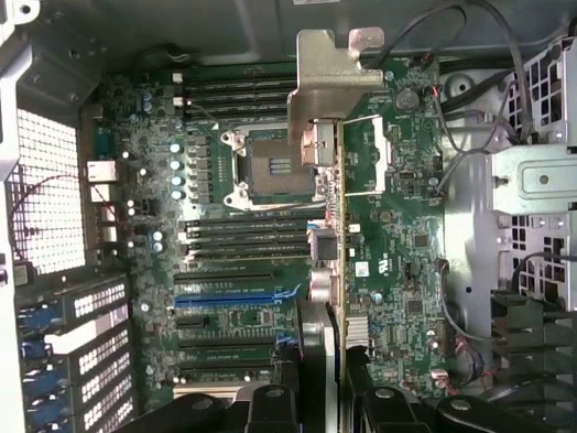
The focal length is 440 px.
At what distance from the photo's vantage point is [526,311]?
1.010 feet

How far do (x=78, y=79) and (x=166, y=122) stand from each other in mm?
85

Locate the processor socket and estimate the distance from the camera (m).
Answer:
(263,168), 0.386 m

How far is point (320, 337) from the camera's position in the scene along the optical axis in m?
0.141

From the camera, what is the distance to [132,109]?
0.393m

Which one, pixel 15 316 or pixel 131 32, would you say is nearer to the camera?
pixel 15 316

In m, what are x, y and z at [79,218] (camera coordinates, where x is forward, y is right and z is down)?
(0.355, -0.170, 0.002)

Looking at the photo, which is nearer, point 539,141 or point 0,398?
point 0,398

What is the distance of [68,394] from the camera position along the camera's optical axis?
0.287 m

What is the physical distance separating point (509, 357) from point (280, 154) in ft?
0.799

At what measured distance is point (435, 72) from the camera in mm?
382

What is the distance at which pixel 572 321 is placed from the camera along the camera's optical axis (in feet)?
0.991

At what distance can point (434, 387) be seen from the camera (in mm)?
383

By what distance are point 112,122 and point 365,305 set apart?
0.279 meters

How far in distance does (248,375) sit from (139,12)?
0.299 m

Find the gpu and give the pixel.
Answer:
(326, 86)

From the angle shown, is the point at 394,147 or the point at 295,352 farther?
the point at 394,147

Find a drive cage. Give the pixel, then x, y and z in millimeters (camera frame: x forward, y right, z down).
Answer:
(562, 183), at (301, 193, -23)

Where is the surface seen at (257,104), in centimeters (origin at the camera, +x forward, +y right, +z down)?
(38.7, -2.7, -9.9)

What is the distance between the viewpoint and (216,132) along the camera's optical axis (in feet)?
1.277

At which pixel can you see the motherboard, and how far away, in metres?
(241,239), 0.387 metres
